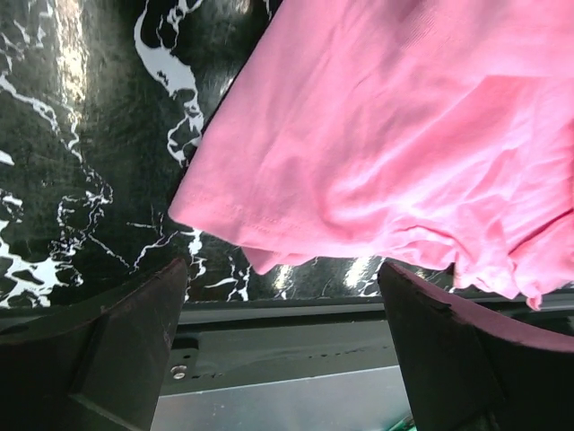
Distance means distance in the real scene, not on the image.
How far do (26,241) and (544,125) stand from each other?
31.3 cm

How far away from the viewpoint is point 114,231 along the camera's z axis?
203mm

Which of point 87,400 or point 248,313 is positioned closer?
point 87,400

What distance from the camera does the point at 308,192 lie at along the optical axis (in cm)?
20.0

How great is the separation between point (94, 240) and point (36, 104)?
85 millimetres

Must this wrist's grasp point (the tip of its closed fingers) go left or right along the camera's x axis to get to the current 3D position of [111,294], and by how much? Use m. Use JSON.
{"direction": "left", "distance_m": 0.048}

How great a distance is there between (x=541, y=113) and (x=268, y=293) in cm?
22.3

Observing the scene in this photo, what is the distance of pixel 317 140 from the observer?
0.621 feet

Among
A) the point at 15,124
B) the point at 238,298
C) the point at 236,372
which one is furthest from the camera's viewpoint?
the point at 236,372

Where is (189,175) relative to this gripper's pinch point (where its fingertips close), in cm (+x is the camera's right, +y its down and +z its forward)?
(-4.9, -4.2, 3.2)

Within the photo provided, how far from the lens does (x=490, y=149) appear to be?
0.189m

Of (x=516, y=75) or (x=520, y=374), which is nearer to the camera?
(x=520, y=374)

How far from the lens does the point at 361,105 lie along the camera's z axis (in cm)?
18.0

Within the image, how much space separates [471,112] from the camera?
18.1 centimetres

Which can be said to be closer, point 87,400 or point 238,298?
point 87,400

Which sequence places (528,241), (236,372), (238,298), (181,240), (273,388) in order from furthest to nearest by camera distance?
(273,388) → (236,372) → (528,241) → (238,298) → (181,240)

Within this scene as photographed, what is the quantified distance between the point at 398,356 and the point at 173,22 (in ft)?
0.511

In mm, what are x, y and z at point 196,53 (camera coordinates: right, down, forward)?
(-39, -71, 148)

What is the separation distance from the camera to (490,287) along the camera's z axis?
371mm

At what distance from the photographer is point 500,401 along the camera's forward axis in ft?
0.217

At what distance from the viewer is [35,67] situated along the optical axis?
137mm

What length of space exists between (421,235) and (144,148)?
0.202 meters

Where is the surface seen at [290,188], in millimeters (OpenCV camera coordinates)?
(1, -17, 196)

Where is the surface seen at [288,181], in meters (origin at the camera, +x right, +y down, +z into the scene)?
(0.000, -0.021, 0.195)

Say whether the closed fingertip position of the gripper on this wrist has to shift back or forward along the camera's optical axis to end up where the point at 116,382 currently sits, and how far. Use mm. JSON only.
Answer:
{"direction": "back", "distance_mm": 62}

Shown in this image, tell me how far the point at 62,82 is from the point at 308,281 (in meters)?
0.213

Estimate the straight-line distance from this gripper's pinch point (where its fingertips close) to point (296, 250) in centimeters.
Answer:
6.2
